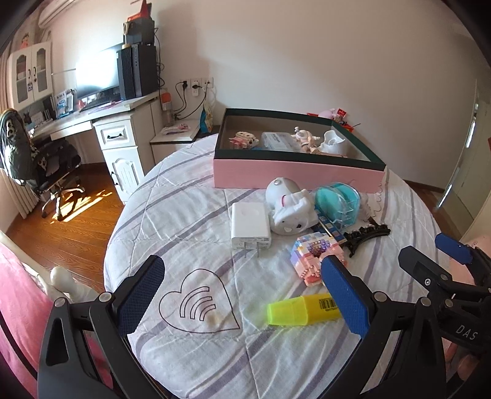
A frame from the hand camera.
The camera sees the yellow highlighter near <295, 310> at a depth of 13cm.
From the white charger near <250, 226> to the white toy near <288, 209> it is 4cm.
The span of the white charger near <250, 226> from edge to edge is 4cm.
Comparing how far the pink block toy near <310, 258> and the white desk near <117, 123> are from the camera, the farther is the white desk.
